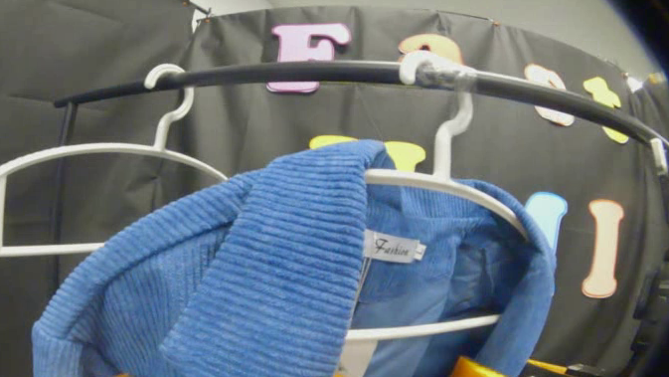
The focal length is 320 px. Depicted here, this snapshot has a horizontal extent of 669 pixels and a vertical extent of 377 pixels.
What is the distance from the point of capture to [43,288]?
57.2 centimetres

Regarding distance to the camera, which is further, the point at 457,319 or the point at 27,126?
the point at 27,126

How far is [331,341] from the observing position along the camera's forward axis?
0.308 ft

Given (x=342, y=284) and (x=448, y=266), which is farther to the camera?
(x=448, y=266)

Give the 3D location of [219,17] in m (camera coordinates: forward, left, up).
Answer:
(1.137, 0.415, 0.861)

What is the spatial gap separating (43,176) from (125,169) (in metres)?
0.285

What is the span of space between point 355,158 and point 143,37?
1219 mm

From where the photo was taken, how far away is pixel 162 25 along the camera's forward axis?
3.270ft

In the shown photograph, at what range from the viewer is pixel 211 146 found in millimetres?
991

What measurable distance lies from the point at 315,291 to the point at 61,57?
3.543 feet

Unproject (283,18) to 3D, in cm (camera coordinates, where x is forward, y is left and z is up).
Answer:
(108.1, 13.0, 75.7)

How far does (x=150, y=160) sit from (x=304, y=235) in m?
1.033

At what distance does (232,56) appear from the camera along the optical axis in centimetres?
107.2

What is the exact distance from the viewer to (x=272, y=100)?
40.14 inches

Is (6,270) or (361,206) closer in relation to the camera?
(361,206)

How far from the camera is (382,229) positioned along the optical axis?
182mm

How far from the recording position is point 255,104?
3.352 ft

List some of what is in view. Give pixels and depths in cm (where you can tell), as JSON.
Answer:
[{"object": "blue corduroy garment", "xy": [266, 279], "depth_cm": 9.9}, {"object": "empty white hanger", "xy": [88, 150]}, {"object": "black rail", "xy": [325, 73], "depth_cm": 22.2}]
